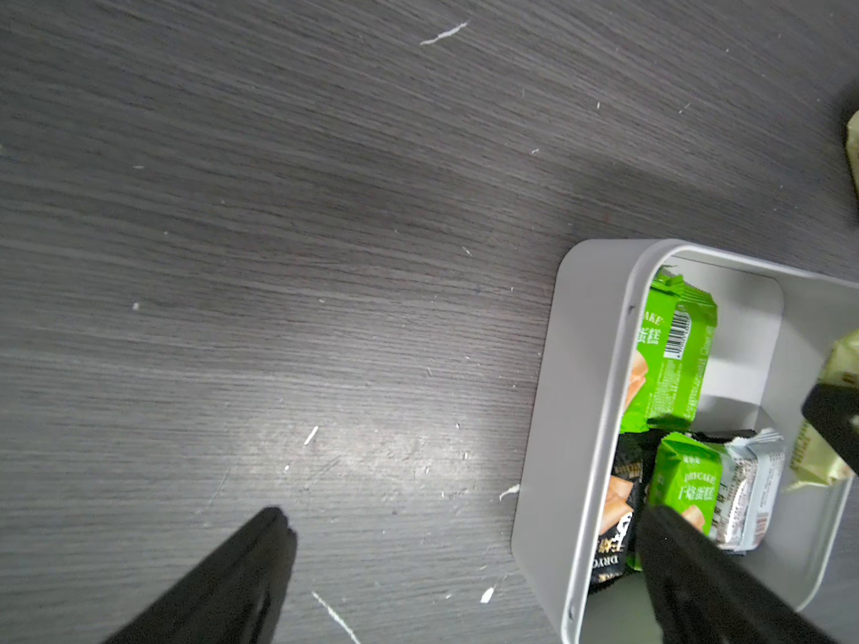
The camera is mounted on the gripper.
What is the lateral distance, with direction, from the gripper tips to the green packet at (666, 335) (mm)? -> Right: 105 millimeters.
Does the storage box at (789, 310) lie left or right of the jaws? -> Right.
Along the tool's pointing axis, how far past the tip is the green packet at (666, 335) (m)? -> 0.099 meters.
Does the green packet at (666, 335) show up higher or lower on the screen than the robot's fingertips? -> Higher.
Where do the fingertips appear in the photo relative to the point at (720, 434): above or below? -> Below.
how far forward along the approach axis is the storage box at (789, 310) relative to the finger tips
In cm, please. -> 16.6 centimeters.
